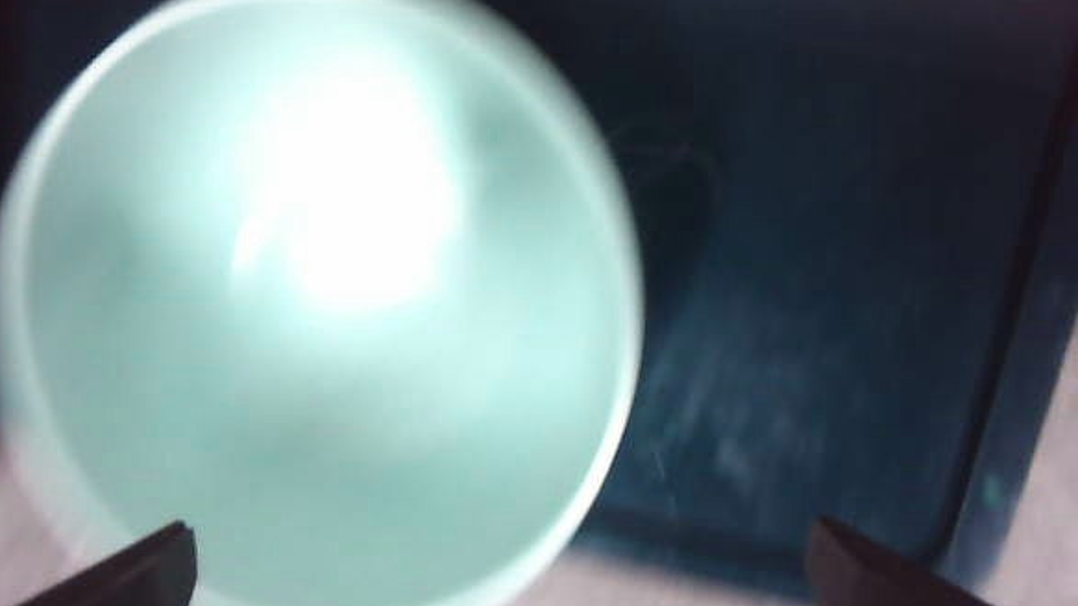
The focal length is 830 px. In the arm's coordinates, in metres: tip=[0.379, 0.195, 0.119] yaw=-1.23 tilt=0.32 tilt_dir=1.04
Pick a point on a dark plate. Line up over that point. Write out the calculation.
Dark plate: pixel (820, 276)
Going straight down, the gripper lands at: (545, 479)
Offset right in the image ≈ 0.055 m
Offset up in the image ≈ 0.038 m
Image right, in the arm's axes = (cos(yaw), sin(yaw)) = (cos(-1.23), sin(-1.23)) = (0.334, -0.942)
Image up, in the arm's axes = (-sin(yaw), cos(yaw)) = (0.942, 0.334)
Move = offset right × image right + offset up × image up = 0.055 × (0.334, -0.942) + 0.038 × (0.942, 0.334) = (0.054, -0.039) m
Target = tip + move = (0.379, 0.195) + (0.054, -0.039) = (0.433, 0.156) m
Distance to move = √(0.054² + (-0.039)²) = 0.067 m
Lined up before moving (within 0.02 m)? 0.067 ≥ 0.02, so no
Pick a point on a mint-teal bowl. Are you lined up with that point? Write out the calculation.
Mint-teal bowl: pixel (311, 303)
Going straight down, the gripper lands at: (545, 479)
Offset right in the image ≈ -0.062 m
Offset up in the image ≈ 0.029 m
Image right, in the arm's axes = (cos(yaw), sin(yaw)) = (cos(-1.23), sin(-1.23)) = (0.334, -0.942)
Image up, in the arm's axes = (-sin(yaw), cos(yaw)) = (0.942, 0.334)
Move = offset right × image right + offset up × image up = -0.062 × (0.334, -0.942) + 0.029 × (0.942, 0.334) = (0.007, 0.068) m
Target = tip + move = (0.379, 0.195) + (0.007, 0.068) = (0.386, 0.263) m
Distance to move = √(0.007² + 0.068²) = 0.068 m
Lined up (within 0.02 m)? 0.068 ≥ 0.02, so no
